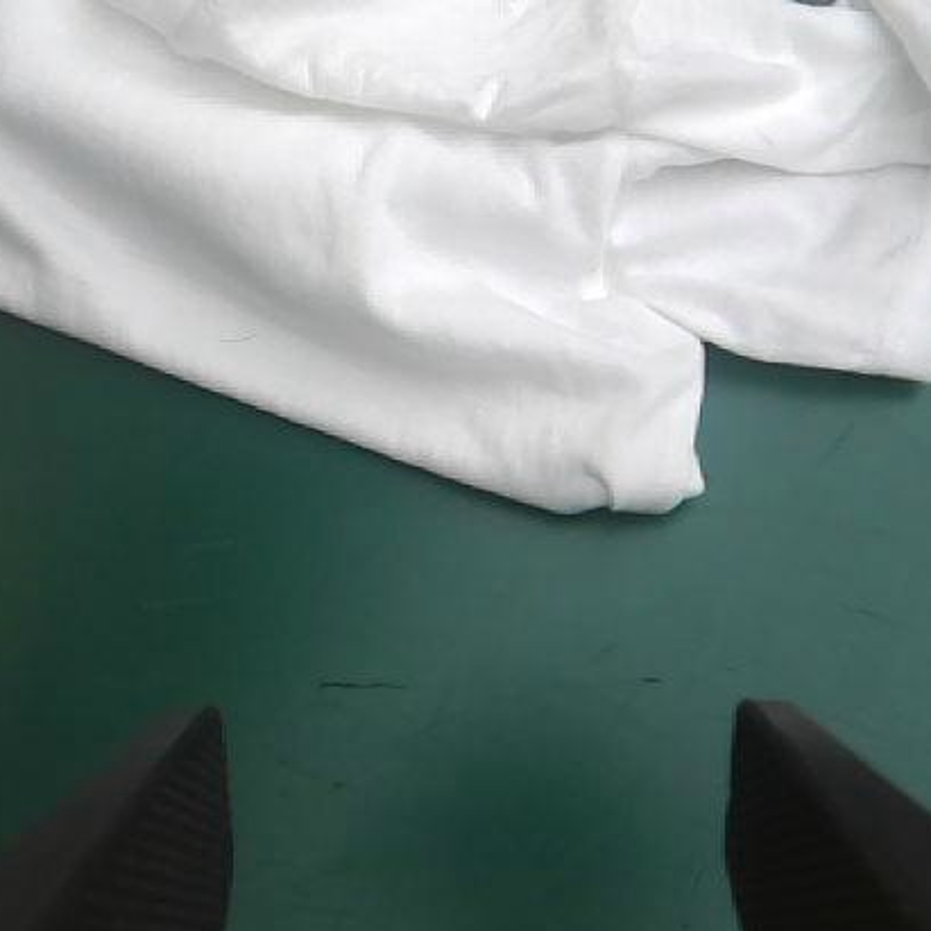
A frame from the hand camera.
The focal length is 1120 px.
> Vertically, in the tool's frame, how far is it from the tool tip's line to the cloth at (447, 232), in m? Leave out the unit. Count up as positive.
0.031
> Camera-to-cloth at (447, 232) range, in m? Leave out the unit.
0.310
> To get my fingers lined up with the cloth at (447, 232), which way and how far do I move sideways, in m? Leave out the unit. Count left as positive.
0.004
